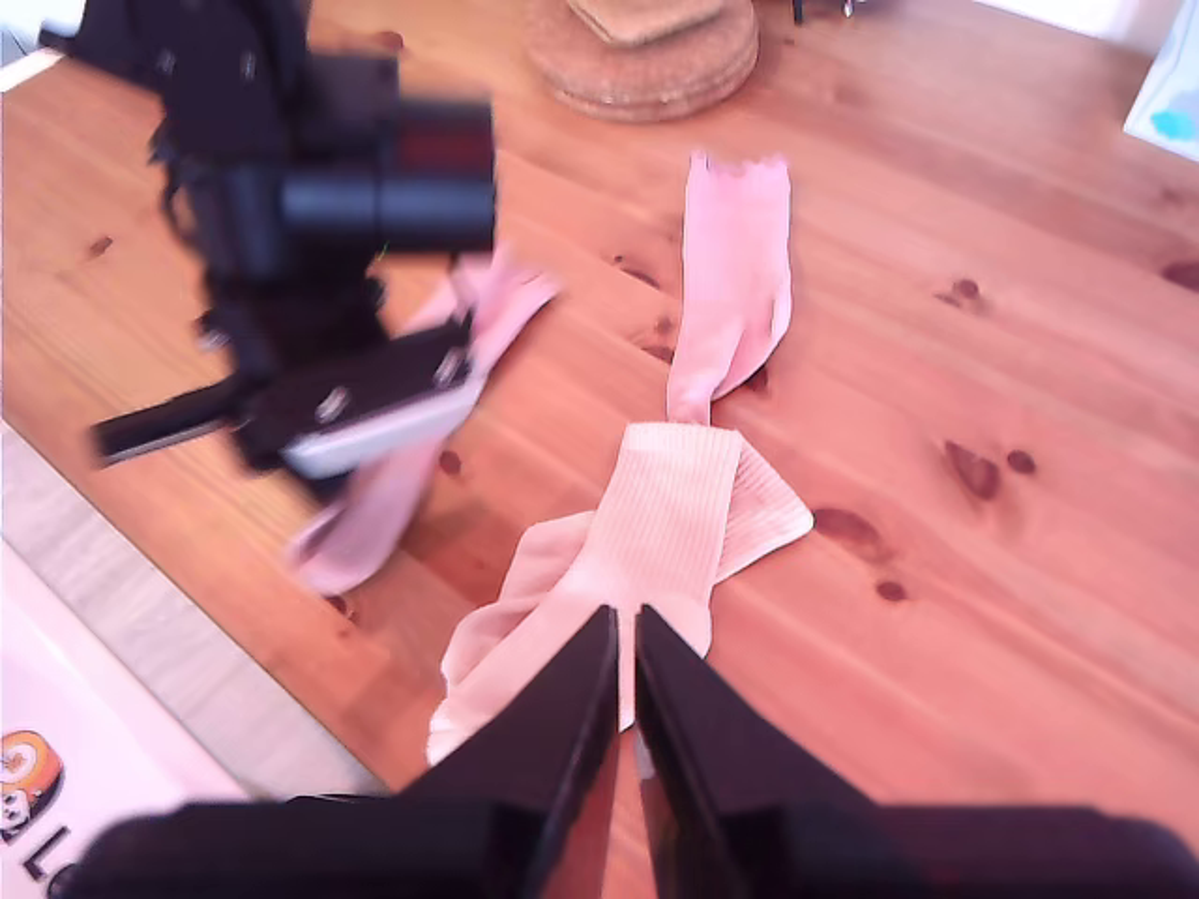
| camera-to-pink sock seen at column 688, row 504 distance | 43.5 cm |
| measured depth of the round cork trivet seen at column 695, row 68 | 63.3 cm |
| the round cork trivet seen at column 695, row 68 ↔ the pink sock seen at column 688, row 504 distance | 37.1 cm |
